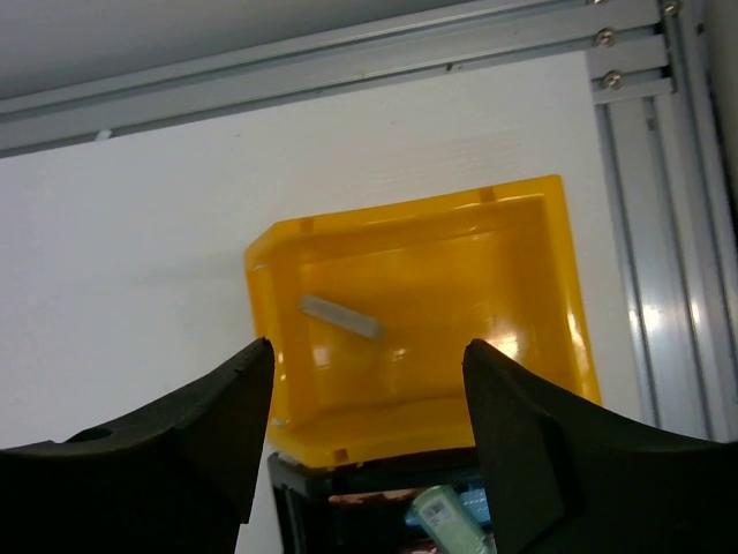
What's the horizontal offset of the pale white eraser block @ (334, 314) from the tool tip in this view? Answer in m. left by 0.02 meters
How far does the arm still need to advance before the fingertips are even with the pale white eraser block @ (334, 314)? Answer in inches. about 4 inches
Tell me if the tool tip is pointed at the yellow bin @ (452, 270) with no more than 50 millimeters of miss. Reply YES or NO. NO
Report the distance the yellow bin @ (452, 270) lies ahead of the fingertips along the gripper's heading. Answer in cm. about 11 centimeters
